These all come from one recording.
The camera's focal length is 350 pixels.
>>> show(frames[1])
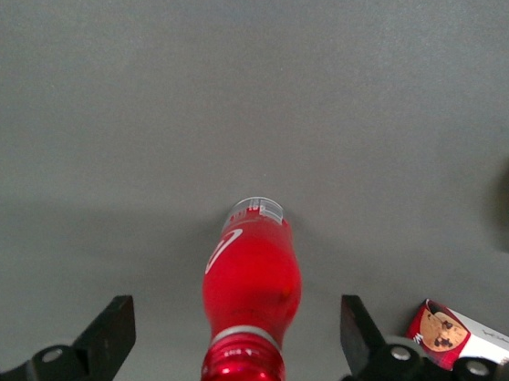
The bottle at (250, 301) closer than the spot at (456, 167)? Yes
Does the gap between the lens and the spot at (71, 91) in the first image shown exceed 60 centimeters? No
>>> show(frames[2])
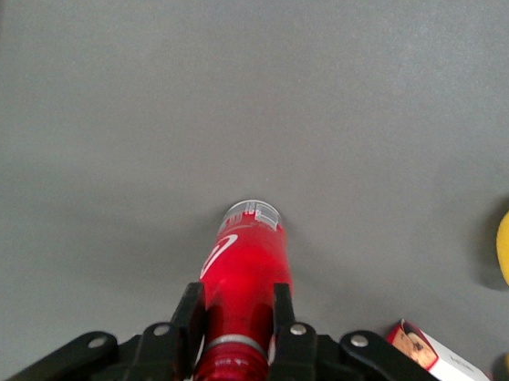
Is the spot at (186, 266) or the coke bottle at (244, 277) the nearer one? The coke bottle at (244, 277)
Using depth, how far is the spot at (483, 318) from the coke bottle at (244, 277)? 26.6 centimeters
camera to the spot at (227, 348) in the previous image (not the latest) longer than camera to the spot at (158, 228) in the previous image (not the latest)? No
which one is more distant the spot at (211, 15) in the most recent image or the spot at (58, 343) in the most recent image The spot at (58, 343) in the most recent image
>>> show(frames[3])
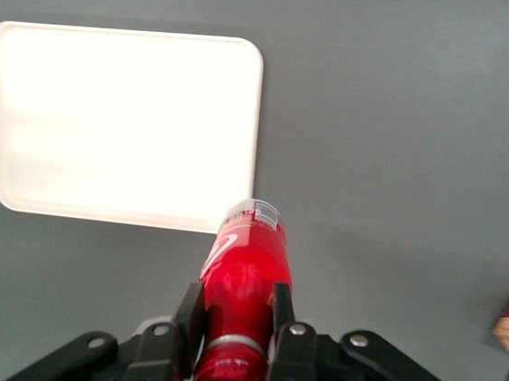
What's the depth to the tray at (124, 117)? 49.1 centimeters
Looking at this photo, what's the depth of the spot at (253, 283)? 17.0 centimeters
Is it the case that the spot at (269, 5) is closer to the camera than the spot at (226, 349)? No
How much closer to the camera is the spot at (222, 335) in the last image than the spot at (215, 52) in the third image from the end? 12.5 centimeters
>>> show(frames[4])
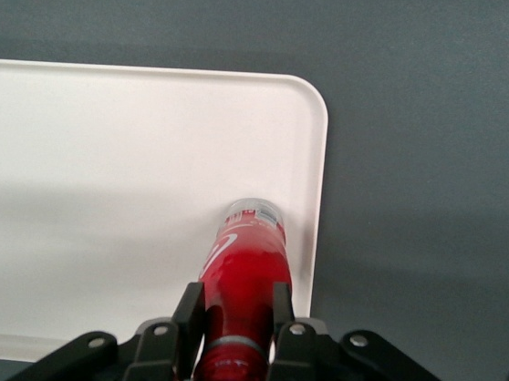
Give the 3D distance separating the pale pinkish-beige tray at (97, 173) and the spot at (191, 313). 21.4 centimeters
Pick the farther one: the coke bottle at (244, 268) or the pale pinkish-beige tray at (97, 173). The pale pinkish-beige tray
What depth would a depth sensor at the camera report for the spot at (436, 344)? 31.6 centimeters
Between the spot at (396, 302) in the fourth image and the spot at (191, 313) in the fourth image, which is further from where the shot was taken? The spot at (396, 302) in the fourth image
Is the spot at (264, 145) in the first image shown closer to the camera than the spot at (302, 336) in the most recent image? No
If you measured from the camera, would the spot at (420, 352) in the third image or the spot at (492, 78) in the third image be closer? The spot at (492, 78) in the third image
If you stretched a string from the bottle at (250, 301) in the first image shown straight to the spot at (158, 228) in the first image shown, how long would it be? 16.1 centimeters
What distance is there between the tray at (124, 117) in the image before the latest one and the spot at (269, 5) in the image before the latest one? 24.8 centimeters
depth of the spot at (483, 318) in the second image 31.7 centimeters
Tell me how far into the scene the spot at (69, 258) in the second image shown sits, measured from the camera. 30.9 centimeters
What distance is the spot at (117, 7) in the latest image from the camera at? 27.6 centimeters
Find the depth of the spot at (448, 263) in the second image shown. 30.7 centimeters
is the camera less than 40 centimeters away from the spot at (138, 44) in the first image Yes
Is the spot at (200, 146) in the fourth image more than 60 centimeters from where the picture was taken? No
